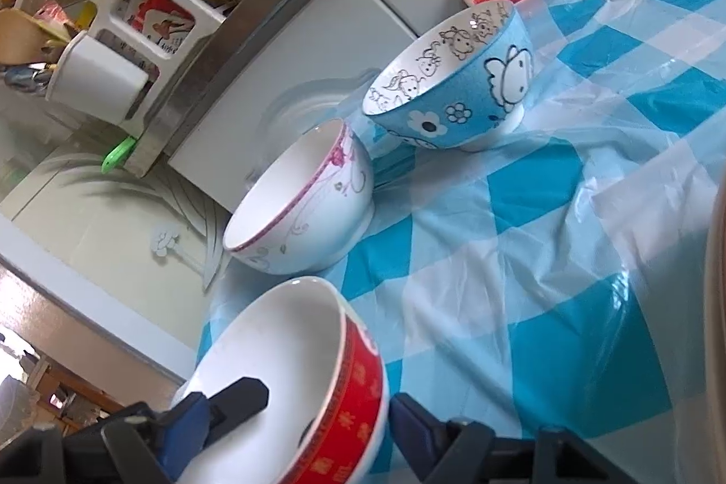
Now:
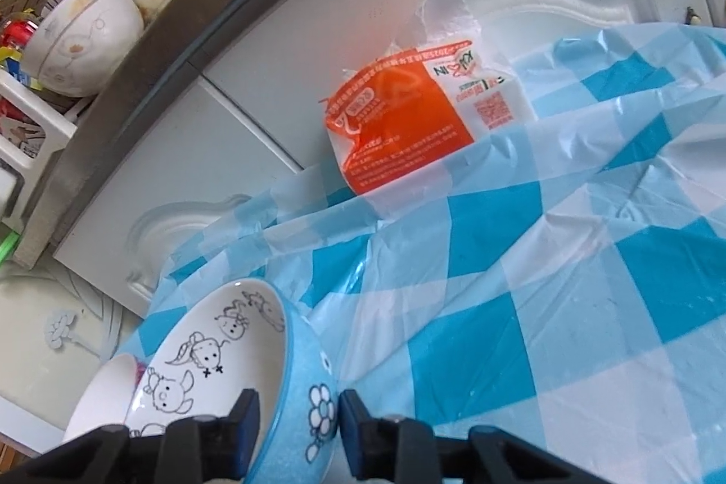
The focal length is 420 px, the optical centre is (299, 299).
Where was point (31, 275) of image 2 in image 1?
[137, 189]
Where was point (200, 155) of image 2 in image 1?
[340, 34]
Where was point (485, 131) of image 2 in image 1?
out of view
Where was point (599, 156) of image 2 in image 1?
out of view
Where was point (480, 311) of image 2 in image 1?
[592, 34]
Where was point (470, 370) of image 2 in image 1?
[600, 50]
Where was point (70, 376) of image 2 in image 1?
[173, 288]
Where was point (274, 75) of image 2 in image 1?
out of view
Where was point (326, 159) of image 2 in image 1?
hidden
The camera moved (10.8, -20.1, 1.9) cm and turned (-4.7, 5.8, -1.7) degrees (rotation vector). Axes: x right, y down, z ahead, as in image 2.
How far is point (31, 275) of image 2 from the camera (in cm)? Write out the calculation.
Same point in image 1: (137, 189)
Lens distortion: too large to triangulate
Estimated depth ≈ 57.8 cm
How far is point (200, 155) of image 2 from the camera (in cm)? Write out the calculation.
Same point in image 1: (340, 34)
Lens distortion: too large to triangulate
Estimated depth ≈ 36.6 cm
